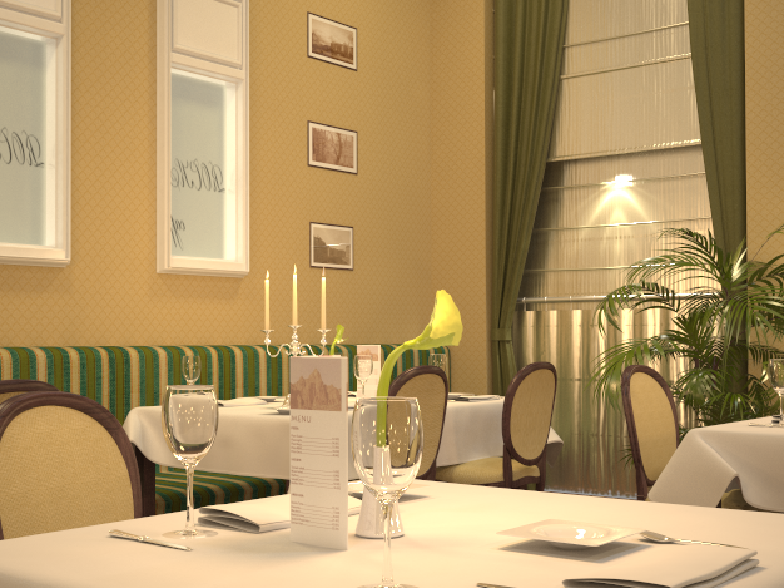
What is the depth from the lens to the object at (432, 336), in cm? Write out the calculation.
Opposite edges: (446, 290), (366, 537)
Actual span parallel to the image plane ≈ 39.4 cm
Span in the image = √((446 - 366)² + (537 - 290)²) = 260 px
Focal length ≈ 1110 px
Distance = focal length · actual span / span in the image = 1110 · 39.4 / 260 = 168.2 cm
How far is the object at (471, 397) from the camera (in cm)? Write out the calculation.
Opposite edges: (447, 396), (501, 398)
Actual span parallel to the image plane ≈ 26.4 cm
Span in the image = √((501 - 447)² + (398 - 396)²) = 54 px
Distance = focal length · actual span / span in the image = 1110 · 26.4 / 54 = 542.7 cm
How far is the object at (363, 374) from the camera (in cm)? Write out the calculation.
Opposite edges: (364, 354), (365, 397)
Actual span parallel to the image plane ≈ 18.9 cm
Span in the image = √((365 - 364)² + (397 - 354)²) = 43 px
Distance = focal length · actual span / span in the image = 1110 · 18.9 / 43 = 487.9 cm
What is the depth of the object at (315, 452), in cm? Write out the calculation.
Opposite edges: (318, 355), (318, 546)
Actual span parallel to the image plane ≈ 28.4 cm
Span in the image = 546 - 355 = 191 px
Distance = focal length · actual span / span in the image = 1110 · 28.4 / 191 = 165.0 cm
